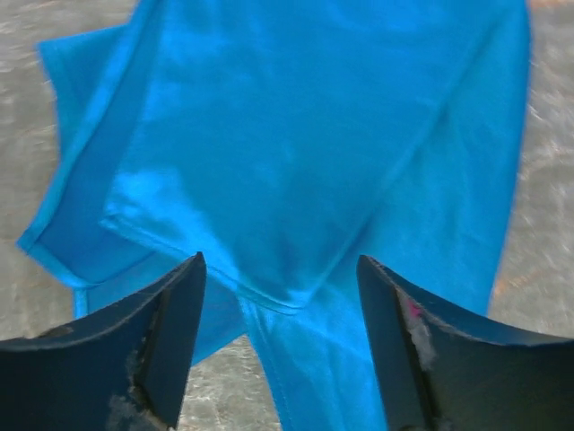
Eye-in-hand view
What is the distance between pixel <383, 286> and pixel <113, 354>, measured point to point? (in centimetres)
8
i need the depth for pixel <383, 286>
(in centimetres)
11
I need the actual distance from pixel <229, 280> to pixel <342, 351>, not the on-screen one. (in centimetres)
8
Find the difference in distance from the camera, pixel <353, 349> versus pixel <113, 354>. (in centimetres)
14
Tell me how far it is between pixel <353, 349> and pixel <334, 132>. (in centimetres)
13
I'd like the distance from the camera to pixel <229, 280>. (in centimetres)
19
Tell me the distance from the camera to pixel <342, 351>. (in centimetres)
21
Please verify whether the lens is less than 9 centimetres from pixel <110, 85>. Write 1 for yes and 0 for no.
0
